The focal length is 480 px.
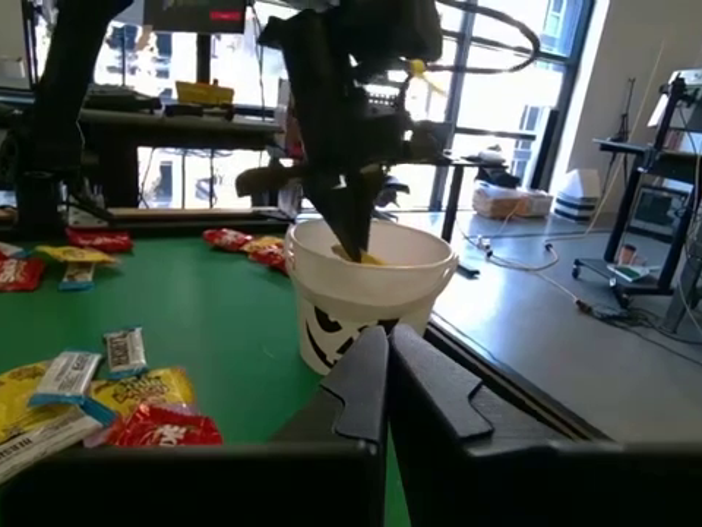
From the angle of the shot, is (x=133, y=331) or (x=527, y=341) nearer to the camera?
(x=133, y=331)

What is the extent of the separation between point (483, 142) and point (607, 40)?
4.909 ft

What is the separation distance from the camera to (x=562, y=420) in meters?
0.371

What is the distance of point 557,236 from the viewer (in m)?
4.423

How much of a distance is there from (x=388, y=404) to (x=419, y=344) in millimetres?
15

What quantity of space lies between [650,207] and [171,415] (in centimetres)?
460.3

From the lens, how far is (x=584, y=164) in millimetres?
4930

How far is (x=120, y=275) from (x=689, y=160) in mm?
3070

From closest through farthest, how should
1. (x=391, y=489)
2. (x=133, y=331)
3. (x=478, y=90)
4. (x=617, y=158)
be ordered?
(x=391, y=489)
(x=133, y=331)
(x=478, y=90)
(x=617, y=158)

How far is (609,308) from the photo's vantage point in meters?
2.919

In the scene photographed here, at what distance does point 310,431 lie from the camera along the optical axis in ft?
0.198

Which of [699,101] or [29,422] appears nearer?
[29,422]

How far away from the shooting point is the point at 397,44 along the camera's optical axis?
0.357 m

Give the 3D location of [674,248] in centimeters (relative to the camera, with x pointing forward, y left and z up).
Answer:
(287.2, -196.2, 9.2)

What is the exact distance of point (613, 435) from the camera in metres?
1.760

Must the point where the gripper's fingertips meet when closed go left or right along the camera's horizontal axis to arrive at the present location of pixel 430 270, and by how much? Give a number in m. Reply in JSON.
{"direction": "right", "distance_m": 0.052}

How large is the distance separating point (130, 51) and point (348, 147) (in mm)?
3036

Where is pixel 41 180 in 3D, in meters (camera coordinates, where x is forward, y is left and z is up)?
(0.622, 0.409, 0.109)

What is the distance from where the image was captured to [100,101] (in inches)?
44.51

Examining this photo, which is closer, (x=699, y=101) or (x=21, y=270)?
(x=21, y=270)

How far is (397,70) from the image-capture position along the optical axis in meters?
0.402

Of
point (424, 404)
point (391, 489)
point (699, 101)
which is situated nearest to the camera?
point (424, 404)

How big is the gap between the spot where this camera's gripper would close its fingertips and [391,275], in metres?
0.251

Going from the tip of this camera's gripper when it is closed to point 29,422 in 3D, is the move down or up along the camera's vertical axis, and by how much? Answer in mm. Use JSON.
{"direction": "down", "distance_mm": 84}

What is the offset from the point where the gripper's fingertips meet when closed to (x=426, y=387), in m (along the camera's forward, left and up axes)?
(-0.035, -0.002, 0.000)

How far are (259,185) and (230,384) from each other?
0.539 ft

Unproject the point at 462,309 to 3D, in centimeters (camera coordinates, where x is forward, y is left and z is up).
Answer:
(270.2, -63.4, -26.2)
